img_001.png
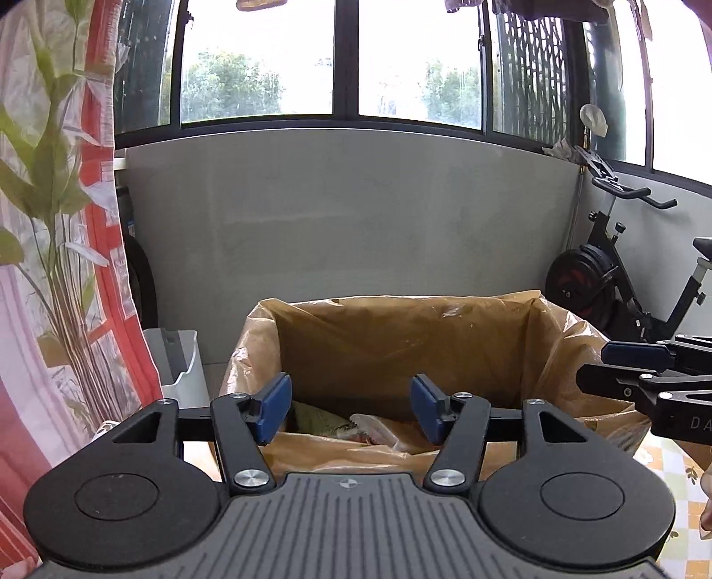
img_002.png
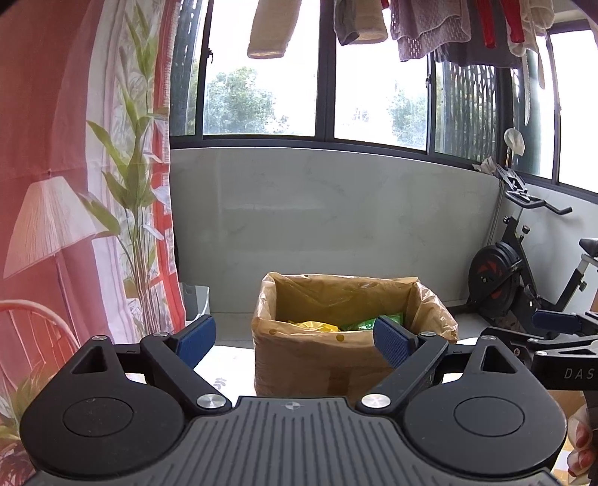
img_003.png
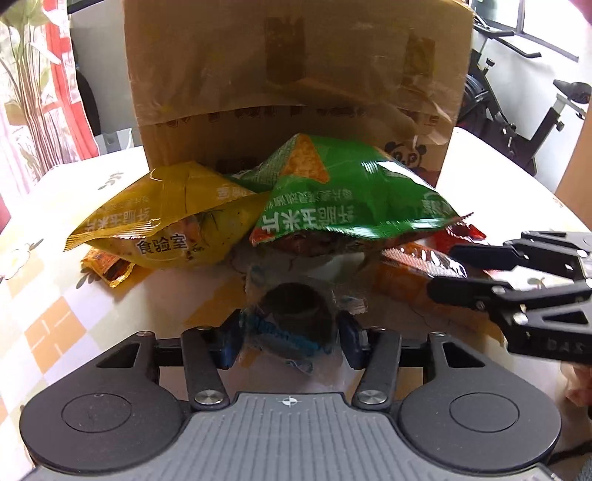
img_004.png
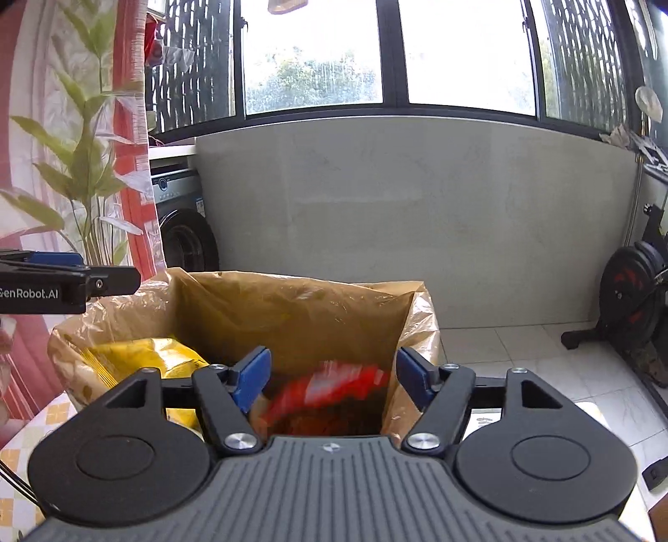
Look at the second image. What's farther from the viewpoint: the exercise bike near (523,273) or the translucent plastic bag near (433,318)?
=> The exercise bike
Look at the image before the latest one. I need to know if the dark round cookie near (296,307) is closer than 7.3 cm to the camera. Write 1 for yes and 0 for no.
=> 0
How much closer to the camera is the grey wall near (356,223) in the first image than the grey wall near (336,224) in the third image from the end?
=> 24.3 cm
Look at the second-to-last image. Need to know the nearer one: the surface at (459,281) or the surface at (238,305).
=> The surface at (459,281)
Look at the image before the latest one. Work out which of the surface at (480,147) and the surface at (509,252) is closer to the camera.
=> The surface at (509,252)
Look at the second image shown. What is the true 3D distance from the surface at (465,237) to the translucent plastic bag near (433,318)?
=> 166.1 cm
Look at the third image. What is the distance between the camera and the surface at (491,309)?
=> 12.0 cm
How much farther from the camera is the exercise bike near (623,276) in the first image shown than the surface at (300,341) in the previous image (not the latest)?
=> 97.5 cm
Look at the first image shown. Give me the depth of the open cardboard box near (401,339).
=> 32.5 cm
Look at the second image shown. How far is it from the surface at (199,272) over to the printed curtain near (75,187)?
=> 125.4 cm
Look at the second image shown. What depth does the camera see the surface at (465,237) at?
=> 171.8 cm
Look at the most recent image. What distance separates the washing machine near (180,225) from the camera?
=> 111.3 cm
